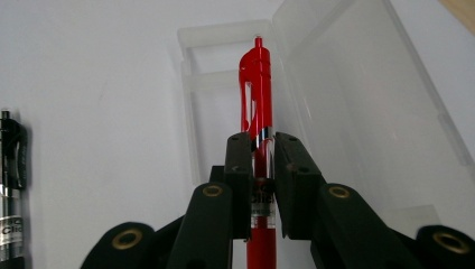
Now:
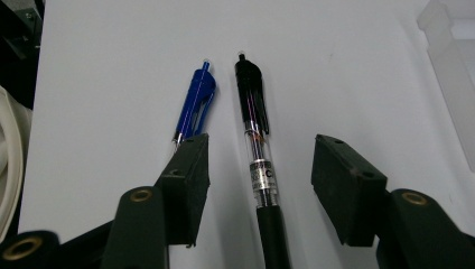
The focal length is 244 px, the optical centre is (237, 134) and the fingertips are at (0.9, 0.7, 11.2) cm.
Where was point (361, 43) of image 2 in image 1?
[130, 79]
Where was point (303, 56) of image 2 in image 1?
[73, 101]
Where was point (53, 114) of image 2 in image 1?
out of view
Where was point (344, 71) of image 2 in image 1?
[110, 110]
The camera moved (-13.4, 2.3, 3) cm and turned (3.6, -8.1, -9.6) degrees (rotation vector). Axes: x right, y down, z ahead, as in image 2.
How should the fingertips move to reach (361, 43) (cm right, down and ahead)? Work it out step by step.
Match in image 1: (130, 79)
Lens distortion: small
Without the rotation = (130, 79) rotated by (-3.6, 8.1, 9.6) degrees = (179, 84)
Shift in x = 179 - 361 = -182 px
Pixels from centre = 179 - 237 = -58 px
Depth = (focal length · move right - pixels from centre · move ahead) / shift = (244 · (-13.4) - (-58) · 3) / (-182) = (-3269.6 - (-174)) / (-182) = -3095.6 / (-182) = 17.0 cm
Right of the camera = (x - centre x) · depth / focal length = (361 - 237) · 17.0 / 244 = 8.6 cm
Down from the camera = (y - centre y) · depth / focal length = (43 - 134) · 17.0 / 244 = -6.3 cm
From the fingertips = (right, down, depth) - fingertips = (8.6, -6.3, 17.0) - (0.9, 0.7, 11.2) = (7.7, -7.0, 5.8) cm
Between the fingers? no
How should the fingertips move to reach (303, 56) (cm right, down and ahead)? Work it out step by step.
Match in image 1: (73, 101)
Lens distortion: small
Without the rotation = (73, 101) rotated by (-3.6, 8.1, 9.6) degrees = (126, 97)
Shift in x = 126 - 303 = -177 px
Pixels from centre = 126 - 237 = -111 px
Depth = (focal length · move right - pixels from centre · move ahead) / shift = (244 · (-13.4) - (-111) · 3) / (-177) = (-3269.6 - (-333)) / (-177) = -2936.6 / (-177) = 16.6 cm
Right of the camera = (x - centre x) · depth / focal length = (303 - 237) · 16.6 / 244 = 4.5 cm
Down from the camera = (y - centre y) · depth / focal length = (56 - 134) · 16.6 / 244 = -5.3 cm
From the fingertips = (right, down, depth) - fingertips = (4.5, -5.3, 16.6) - (0.9, 0.7, 11.2) = (3.6, -6.0, 5.4) cm
Between the fingers? no
